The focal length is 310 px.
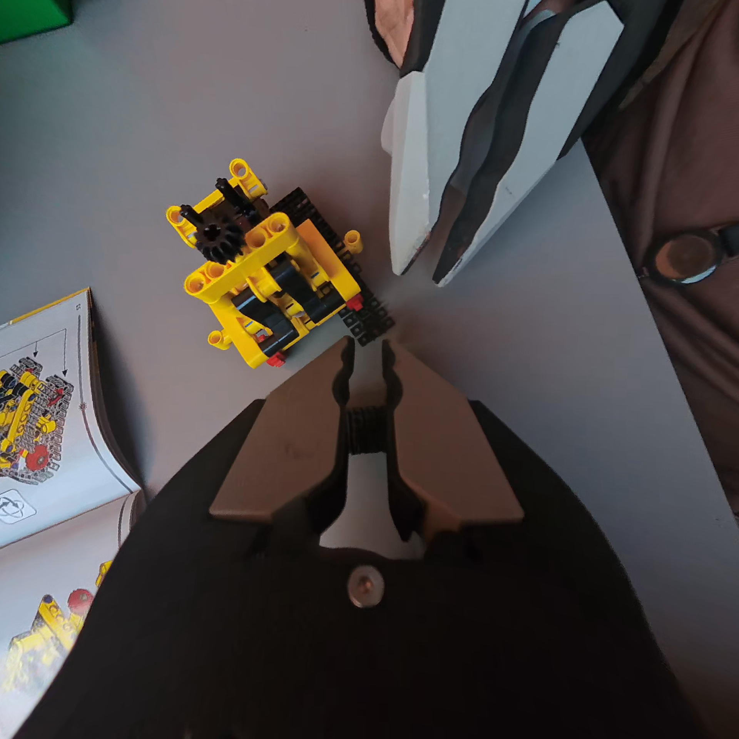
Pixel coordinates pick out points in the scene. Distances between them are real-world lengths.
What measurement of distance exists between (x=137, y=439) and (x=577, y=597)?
0.192 meters

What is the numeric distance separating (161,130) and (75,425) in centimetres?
18.0

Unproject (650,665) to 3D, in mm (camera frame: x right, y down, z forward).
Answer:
(41, 43, 45)

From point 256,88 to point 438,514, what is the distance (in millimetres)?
253

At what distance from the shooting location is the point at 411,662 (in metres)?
0.042

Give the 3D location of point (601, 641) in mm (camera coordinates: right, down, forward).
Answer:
(35, 41, 47)

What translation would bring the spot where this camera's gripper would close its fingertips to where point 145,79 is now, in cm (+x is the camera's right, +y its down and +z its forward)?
(-14.3, -17.0, 4.6)

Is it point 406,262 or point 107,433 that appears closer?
point 406,262

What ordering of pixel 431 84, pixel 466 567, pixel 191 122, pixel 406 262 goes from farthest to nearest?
pixel 191 122
pixel 406 262
pixel 431 84
pixel 466 567

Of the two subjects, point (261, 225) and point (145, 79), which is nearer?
point (261, 225)

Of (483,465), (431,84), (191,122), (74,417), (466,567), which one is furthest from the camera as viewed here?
(191,122)

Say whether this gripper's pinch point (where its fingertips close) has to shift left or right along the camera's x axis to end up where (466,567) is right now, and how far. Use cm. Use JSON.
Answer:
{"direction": "right", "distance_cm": 1.7}

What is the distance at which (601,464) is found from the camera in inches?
5.66

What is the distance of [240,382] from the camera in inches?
6.43

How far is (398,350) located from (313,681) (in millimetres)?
94

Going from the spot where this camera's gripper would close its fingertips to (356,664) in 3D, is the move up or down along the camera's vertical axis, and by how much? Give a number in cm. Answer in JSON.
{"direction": "down", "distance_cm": 5.5}

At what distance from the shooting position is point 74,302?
0.574 feet

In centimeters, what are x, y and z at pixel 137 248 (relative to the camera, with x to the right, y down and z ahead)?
(-13.4, -7.0, 18.0)

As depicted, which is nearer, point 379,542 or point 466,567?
point 466,567

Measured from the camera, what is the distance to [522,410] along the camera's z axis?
0.493ft

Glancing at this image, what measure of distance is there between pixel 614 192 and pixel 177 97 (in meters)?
0.295

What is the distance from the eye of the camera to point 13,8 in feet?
0.640

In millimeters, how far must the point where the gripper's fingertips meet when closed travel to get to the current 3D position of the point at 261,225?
71

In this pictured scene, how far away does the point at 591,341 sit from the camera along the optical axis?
15.3 cm

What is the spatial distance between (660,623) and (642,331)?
0.128 meters

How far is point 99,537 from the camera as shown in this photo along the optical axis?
5.67 inches

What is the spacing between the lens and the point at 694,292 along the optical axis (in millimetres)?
185
